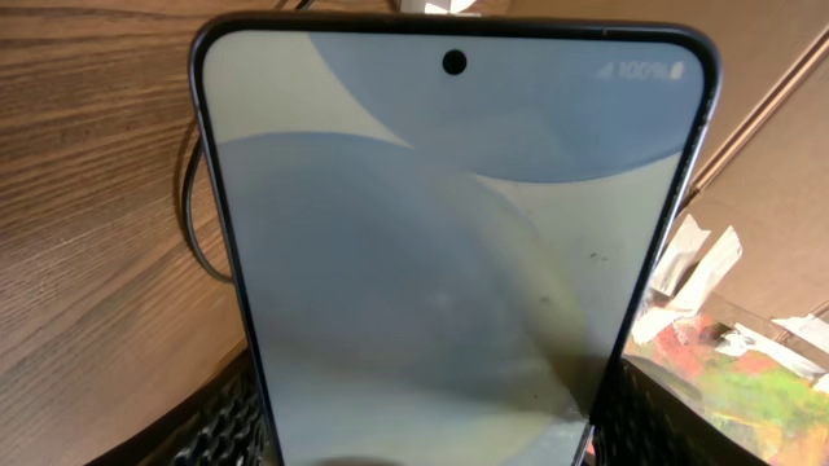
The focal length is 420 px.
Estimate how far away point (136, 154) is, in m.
0.19
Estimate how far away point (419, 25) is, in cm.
5.5
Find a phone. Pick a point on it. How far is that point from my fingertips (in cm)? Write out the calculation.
Where the fingertips would meet: at (411, 382), depth ≈ 9.5 cm
Phone: at (450, 154), depth ≈ 6.4 cm
Ahead = object depth - fingertip depth = 6.4 - 9.5 = -3.1 cm
Right of the fingertips ≈ 0.6 cm
Down from the fingertips ≈ -4.6 cm
Straight-line distance = √(ahead² + right² + down²) = √((-3.1)² + 0.6² + (-4.6)²) = 5.6 cm
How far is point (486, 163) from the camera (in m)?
0.07
